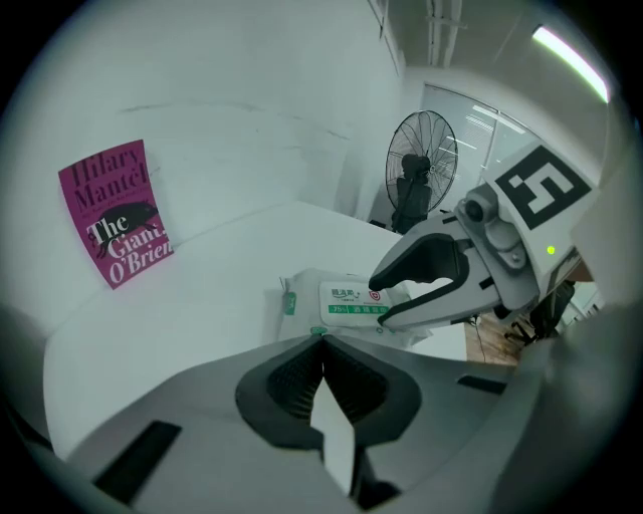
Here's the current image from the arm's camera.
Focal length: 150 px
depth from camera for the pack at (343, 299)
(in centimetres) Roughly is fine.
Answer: around 18cm
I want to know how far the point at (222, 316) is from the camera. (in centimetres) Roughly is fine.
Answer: around 19cm
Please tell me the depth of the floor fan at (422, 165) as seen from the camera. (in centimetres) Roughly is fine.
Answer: around 88cm
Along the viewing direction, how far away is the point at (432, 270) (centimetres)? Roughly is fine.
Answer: around 14cm
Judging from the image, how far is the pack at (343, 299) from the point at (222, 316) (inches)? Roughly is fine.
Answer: around 7in
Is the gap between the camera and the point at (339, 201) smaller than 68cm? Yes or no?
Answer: no
